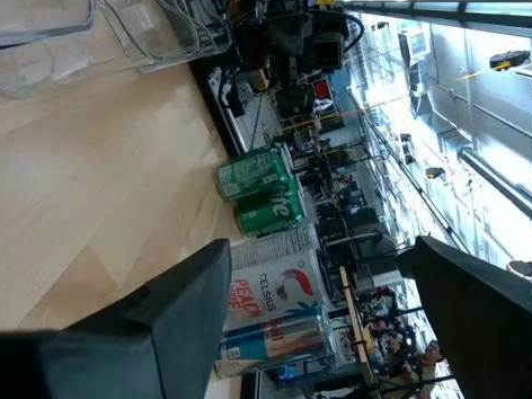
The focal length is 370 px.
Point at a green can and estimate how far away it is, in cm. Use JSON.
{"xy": [271, 212], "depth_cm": 66.1}
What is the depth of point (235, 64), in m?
0.722
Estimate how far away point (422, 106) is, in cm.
489.0
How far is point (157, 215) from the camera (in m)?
0.401
